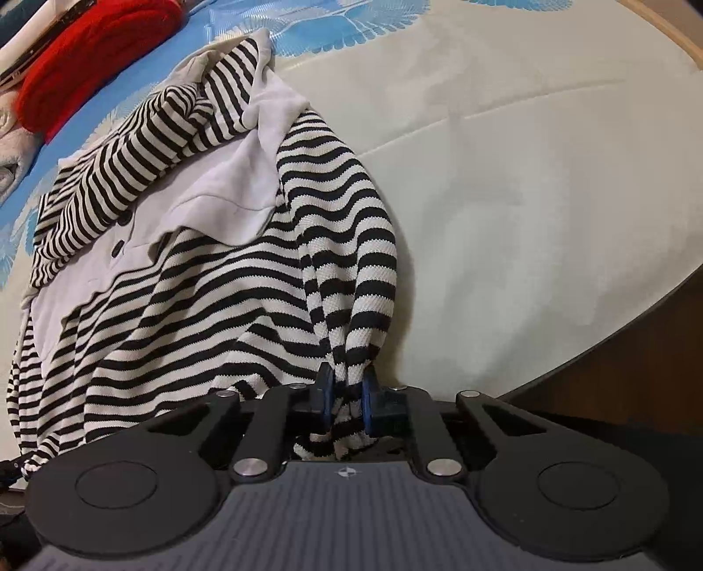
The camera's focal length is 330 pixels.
What's the range from the camera to the surface at (368, 39)? Reply in plain English.
Answer: The depth at the surface at (368, 39) is 12.3in.
Give me the range from the camera to the surface at (302, 51). Reply in plain English.
Answer: In this image, the depth of the surface at (302, 51) is roughly 13.3in.
Along the viewing direction, how far away is the surface at (562, 176)? Reply in plain English.
Answer: The distance between the lens and the surface at (562, 176) is 7.6in.
I need the actual distance from the surface at (142, 268) to the surface at (315, 94), not the on-screen one. Reply in plain English.
Answer: A string stretched from the surface at (142, 268) to the surface at (315, 94) would measure 9.2in.
